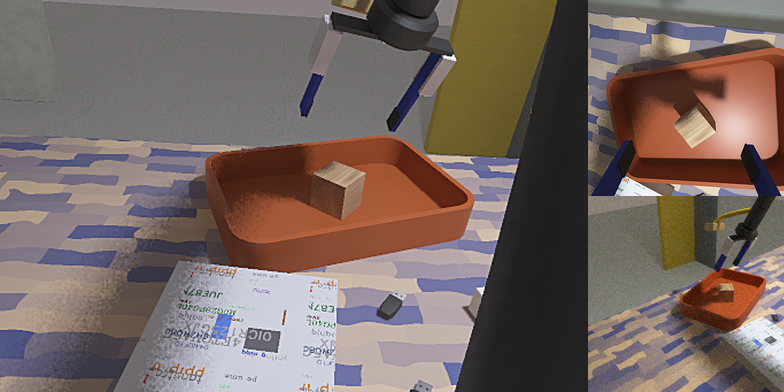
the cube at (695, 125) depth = 18 cm.
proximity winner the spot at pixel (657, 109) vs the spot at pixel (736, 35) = The spot at pixel (736, 35).
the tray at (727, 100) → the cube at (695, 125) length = 8 cm.
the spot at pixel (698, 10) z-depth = 76 cm.
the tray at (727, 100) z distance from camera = 21 cm.
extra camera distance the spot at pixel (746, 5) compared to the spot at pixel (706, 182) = 50 cm.
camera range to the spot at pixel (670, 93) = 23 cm.
